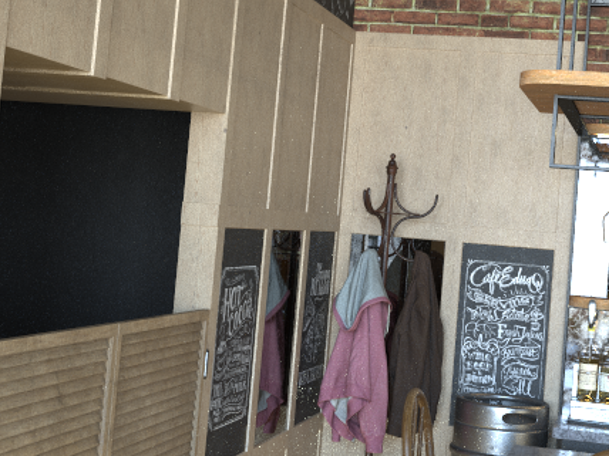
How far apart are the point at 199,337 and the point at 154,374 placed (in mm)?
344

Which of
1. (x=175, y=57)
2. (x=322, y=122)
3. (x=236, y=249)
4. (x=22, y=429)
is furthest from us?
(x=322, y=122)

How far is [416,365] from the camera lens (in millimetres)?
5075

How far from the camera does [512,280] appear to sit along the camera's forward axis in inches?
206

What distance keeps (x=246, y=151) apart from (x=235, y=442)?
3.24 feet

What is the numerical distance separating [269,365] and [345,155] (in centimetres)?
119

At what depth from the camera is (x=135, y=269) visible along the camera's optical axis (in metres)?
5.06

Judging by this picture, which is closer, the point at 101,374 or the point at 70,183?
the point at 101,374

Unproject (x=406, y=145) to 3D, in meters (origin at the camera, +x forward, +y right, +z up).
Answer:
(5.37, 0.44, 0.36)

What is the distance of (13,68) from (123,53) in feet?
0.90

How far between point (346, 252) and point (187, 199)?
1.61m

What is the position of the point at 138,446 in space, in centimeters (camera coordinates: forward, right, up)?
(346, -45, -59)

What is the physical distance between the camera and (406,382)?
5.08 meters

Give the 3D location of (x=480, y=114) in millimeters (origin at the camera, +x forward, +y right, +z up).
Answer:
(5281, 746, 483)

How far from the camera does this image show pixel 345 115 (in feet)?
17.7

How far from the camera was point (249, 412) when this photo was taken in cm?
440

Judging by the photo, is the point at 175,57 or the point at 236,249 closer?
the point at 175,57

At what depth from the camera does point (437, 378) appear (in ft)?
16.9

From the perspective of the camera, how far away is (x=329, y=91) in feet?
16.7

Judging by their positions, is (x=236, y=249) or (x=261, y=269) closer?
(x=236, y=249)

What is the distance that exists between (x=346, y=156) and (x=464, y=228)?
60 cm

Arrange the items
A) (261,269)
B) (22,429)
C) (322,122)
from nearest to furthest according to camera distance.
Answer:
(22,429) < (261,269) < (322,122)

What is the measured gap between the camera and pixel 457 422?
5.00 m
